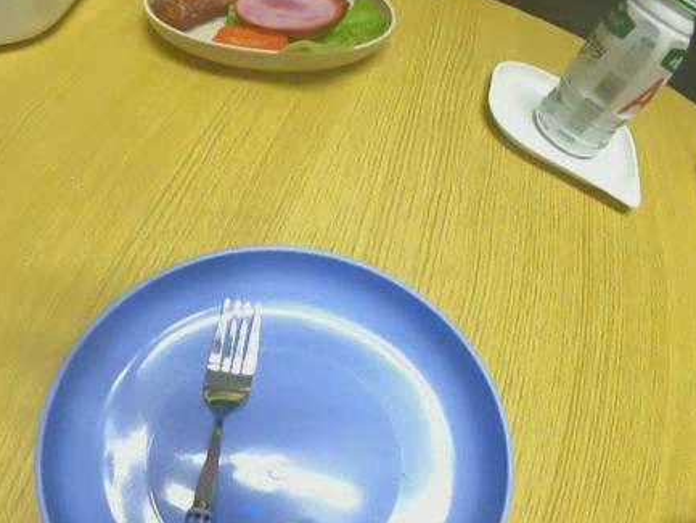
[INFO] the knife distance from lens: Not in view.
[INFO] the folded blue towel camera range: Not in the image.
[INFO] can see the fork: Yes.
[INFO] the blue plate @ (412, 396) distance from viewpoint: 24.6 cm.
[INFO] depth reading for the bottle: 31.2 cm.
